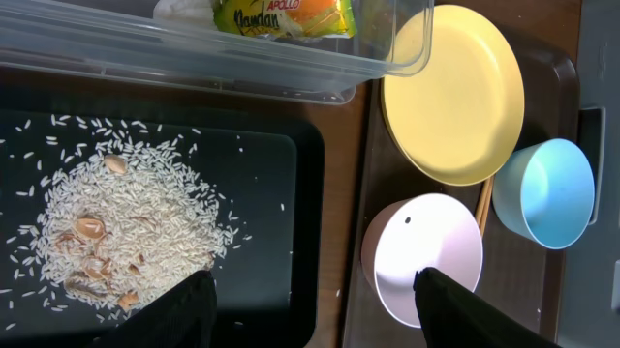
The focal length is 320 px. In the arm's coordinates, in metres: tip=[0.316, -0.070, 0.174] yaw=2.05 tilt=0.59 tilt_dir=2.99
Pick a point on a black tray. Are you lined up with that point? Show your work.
Black tray: at (267, 177)
Where the gripper would land: (231, 216)
Gap right in the picture ≈ 0.030 m
Gap up in the picture ≈ 0.033 m
Picture right, in the arm's axes = (cos(yaw), sin(yaw)) = (cos(2.05), sin(2.05)) = (-0.461, 0.887)
Picture up, in the arm's axes = (-sin(yaw), cos(yaw)) = (-0.887, -0.461)
Move = gap right × picture right + gap up × picture up = 0.030 × (-0.461, 0.887) + 0.033 × (-0.887, -0.461) = (-0.043, 0.011) m
Target = tip + move = (0.316, -0.070) + (-0.043, 0.011) = (0.273, -0.059) m
Distance to move = √((-0.043)² + 0.011²) = 0.044 m
Lined up (within 0.02 m)? 0.044 ≥ 0.02, so no
